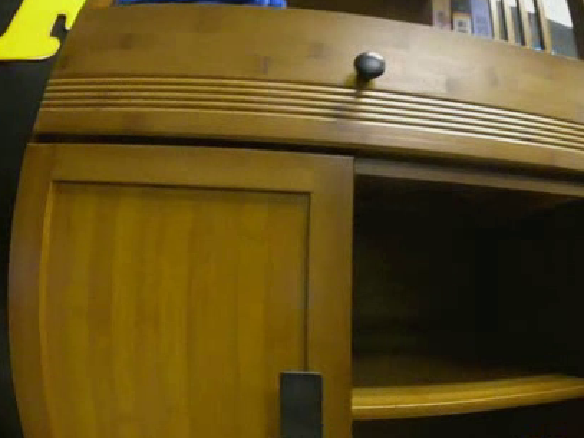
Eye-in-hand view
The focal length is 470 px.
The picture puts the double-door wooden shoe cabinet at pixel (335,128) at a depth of 348 millimetres.
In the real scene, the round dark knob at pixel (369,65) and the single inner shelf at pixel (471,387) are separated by 336 millimetres, point to point.
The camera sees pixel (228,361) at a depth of 326 millimetres.
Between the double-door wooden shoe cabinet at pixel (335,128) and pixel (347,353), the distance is 195 millimetres.
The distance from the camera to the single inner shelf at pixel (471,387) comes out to 376 millimetres.
